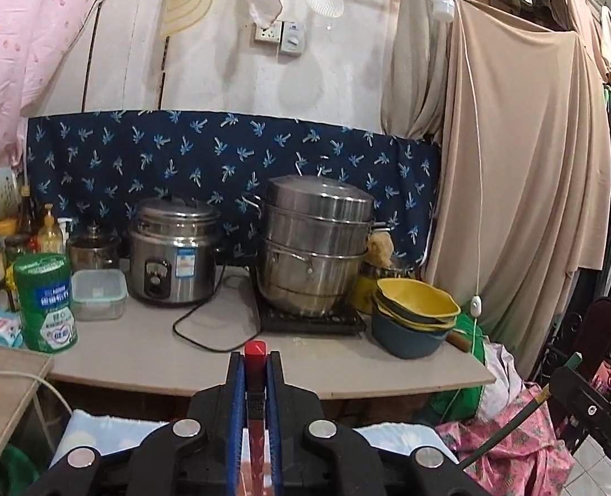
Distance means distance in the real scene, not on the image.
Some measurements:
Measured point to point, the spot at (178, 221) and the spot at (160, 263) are 11 centimetres apart.
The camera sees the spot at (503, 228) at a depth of 115 centimetres.
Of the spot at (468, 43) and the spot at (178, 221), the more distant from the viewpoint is the spot at (468, 43).
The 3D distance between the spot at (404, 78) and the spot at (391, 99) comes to 10 centimetres.
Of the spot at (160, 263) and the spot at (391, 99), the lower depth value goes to the spot at (160, 263).
